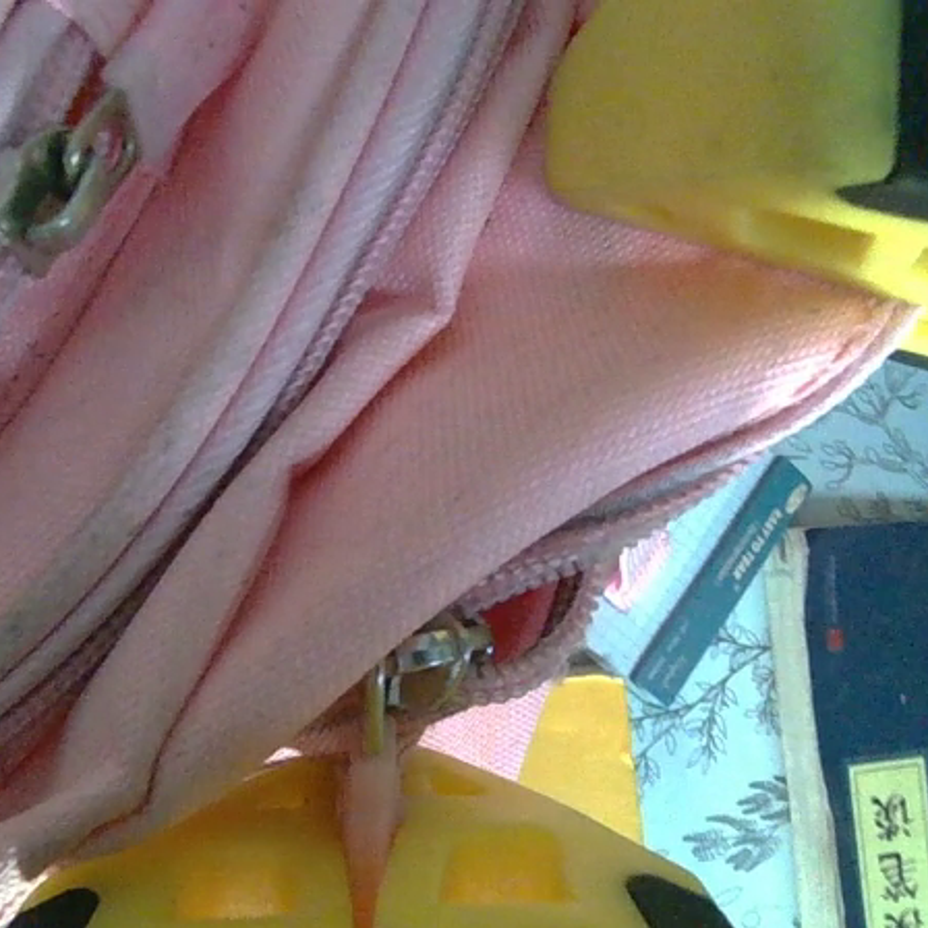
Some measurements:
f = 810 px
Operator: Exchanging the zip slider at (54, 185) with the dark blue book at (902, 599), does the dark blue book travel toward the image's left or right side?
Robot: Left
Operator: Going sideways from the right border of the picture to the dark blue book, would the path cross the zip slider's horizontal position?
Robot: No
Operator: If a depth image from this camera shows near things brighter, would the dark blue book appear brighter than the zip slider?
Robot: No
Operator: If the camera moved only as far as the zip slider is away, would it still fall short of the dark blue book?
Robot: Yes
